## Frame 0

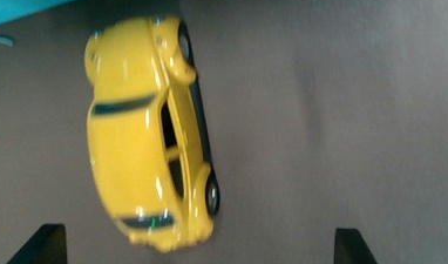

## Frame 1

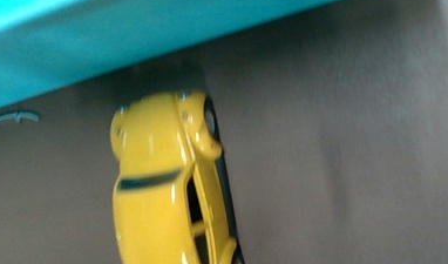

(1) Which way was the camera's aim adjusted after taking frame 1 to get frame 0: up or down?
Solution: Down
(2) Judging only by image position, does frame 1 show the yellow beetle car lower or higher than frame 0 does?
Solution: Lower
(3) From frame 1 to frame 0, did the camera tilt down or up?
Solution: Down
